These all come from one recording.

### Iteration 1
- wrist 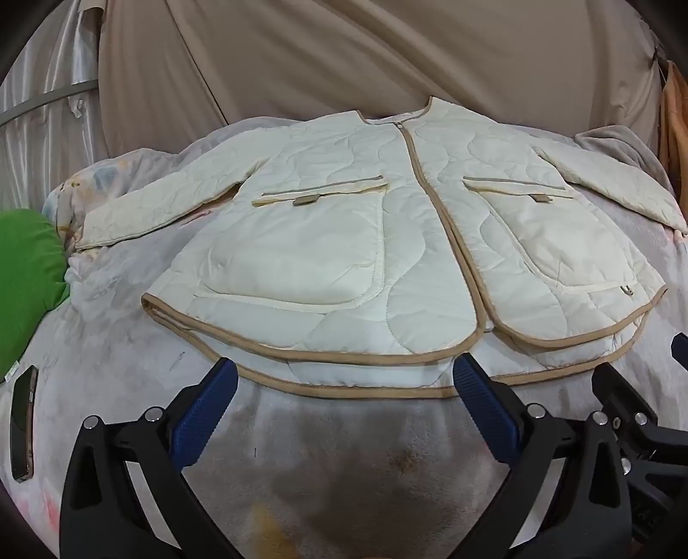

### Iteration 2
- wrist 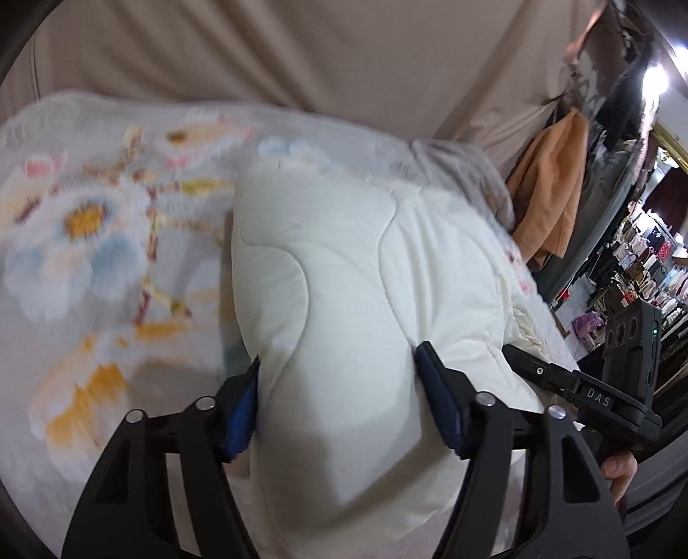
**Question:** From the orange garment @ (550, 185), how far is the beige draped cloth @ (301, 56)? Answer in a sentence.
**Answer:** The beige draped cloth @ (301, 56) lies at a distance from the orange garment @ (550, 185) of about 71.1 centimetres.

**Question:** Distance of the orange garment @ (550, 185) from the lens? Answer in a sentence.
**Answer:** The orange garment @ (550, 185) appears at a camera distance of 54.6 centimetres.

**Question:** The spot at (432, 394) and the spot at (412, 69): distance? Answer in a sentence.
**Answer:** The direct distance between the spot at (432, 394) and the spot at (412, 69) works out to 61.2 centimetres.

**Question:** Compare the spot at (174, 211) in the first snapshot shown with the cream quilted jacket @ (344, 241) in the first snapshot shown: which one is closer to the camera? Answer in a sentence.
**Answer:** From the camera's viewpoint, the closer of the spot at (174, 211) in the first snapshot shown and the cream quilted jacket @ (344, 241) in the first snapshot shown is the cream quilted jacket @ (344, 241) in the first snapshot shown.

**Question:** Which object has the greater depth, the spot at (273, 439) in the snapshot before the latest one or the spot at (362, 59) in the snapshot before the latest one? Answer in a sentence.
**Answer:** Of the spot at (273, 439) in the snapshot before the latest one and the spot at (362, 59) in the snapshot before the latest one, the more distant from the viewpoint is the spot at (362, 59) in the snapshot before the latest one.

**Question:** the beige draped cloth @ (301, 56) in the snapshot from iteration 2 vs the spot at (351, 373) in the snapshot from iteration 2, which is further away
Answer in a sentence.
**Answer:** From the camera's viewpoint, the farther of the beige draped cloth @ (301, 56) in the snapshot from iteration 2 and the spot at (351, 373) in the snapshot from iteration 2 is the beige draped cloth @ (301, 56) in the snapshot from iteration 2.

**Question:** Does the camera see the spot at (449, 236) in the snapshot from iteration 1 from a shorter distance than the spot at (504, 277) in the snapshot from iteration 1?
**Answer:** No

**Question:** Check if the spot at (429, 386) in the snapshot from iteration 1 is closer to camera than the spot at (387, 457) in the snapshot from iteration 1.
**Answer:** No

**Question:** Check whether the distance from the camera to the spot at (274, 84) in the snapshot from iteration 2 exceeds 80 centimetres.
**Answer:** No

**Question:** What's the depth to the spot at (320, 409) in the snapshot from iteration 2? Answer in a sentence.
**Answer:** The distance between the camera and the spot at (320, 409) in the snapshot from iteration 2 comes out to 8.6 centimetres.

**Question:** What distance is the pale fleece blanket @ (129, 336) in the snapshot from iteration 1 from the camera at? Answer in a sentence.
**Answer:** The range from the camera to the pale fleece blanket @ (129, 336) in the snapshot from iteration 1 is 18.2 centimetres.

